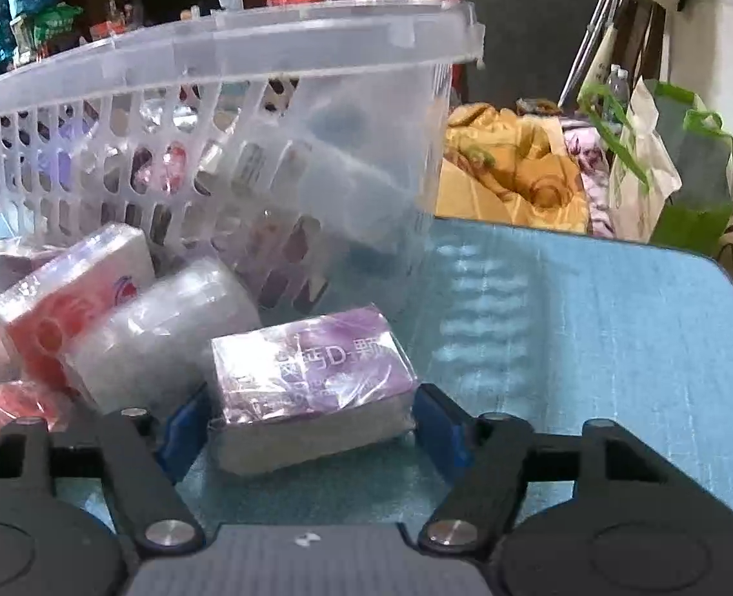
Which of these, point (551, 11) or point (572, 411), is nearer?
point (572, 411)

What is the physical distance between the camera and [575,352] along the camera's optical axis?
194 millimetres

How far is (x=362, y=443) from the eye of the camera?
5.05 inches

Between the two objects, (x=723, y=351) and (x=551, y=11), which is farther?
(x=551, y=11)

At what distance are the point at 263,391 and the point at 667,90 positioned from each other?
841 mm

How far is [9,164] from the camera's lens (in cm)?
18.9

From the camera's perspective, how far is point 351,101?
5.53 inches

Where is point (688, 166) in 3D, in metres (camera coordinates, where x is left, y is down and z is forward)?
(-0.467, -0.178, 0.558)

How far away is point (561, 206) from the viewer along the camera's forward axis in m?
0.843

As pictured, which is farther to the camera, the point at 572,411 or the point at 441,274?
the point at 441,274

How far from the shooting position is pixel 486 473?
0.076 m

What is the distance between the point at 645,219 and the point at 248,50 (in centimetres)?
67.3

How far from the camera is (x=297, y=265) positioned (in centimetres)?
19.1

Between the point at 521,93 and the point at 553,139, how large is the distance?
164.0 cm

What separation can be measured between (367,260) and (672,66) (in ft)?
4.618

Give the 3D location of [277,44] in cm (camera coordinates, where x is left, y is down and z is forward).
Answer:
(2.3, -7.0, 11.9)

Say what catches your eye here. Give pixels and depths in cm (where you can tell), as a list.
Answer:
- purple wrapped box [313,382]: 12.4 cm
- clear roll [164,332]

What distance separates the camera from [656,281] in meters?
0.230
